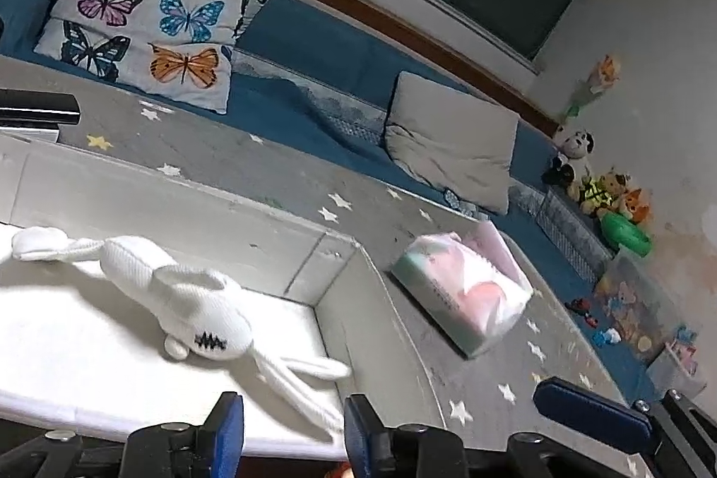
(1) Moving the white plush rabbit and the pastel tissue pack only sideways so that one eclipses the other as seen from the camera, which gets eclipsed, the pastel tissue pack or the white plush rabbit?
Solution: the pastel tissue pack
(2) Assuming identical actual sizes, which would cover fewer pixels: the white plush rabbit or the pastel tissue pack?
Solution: the pastel tissue pack
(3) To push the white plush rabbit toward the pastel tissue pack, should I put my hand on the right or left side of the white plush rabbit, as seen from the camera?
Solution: left
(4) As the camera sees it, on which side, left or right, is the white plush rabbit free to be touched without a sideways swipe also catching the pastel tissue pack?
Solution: left
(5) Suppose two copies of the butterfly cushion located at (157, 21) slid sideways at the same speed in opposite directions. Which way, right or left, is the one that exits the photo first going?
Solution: left
